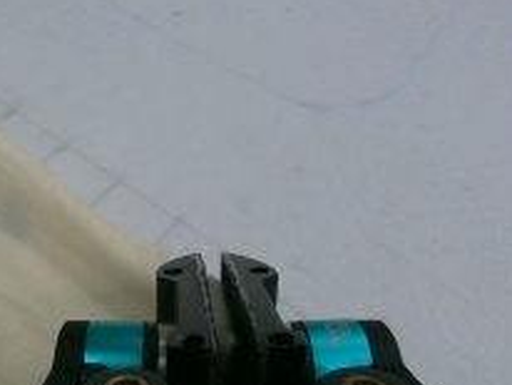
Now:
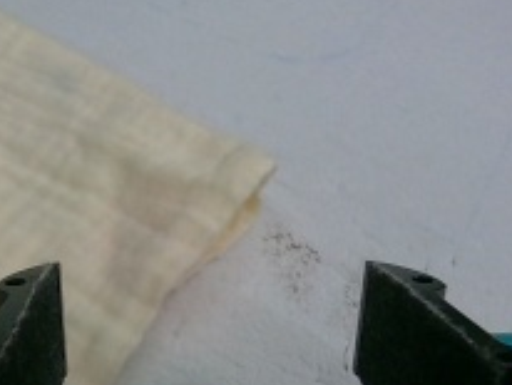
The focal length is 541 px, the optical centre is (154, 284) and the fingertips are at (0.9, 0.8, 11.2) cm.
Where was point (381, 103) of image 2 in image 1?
[435, 174]
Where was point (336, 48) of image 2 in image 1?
[377, 89]
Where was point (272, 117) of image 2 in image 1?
[290, 201]
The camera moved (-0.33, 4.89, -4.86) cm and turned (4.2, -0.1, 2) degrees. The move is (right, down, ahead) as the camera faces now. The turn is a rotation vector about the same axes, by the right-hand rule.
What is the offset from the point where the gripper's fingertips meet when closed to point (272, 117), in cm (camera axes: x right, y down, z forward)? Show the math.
Same point in image 1: (290, 201)
Lens distortion: small
With the camera's turn undone = (290, 201) rotated by (-4.2, 0.1, -2) degrees = (288, 237)
Shift in y = 237 - 117 = 120 px
Pixels from centre = 237 - 284 = -47 px
Depth = (focal length × move down - pixels from centre × move ahead) / shift = (541 × 4.89 - (-47) × (-4.86)) / 120 = (2645.49 - 228.42) / 120 = 2417.07 / 120 = 20.1 cm
Right of the camera = (x - centre x) × depth / focal length = (272 - 154) × 20.1 / 541 = 4.4 cm
Down from the camera = (y - centre y) × depth / focal length = (117 - 284) × 20.1 / 541 = -6.2 cm
Offset = (right, down, depth) - fingertips = (4.4, -6.2, 20.1) - (0.9, 0.8, 11.2) = (3.5, -7.0, 8.9) cm
Would the fingertips close on that exact spot? no
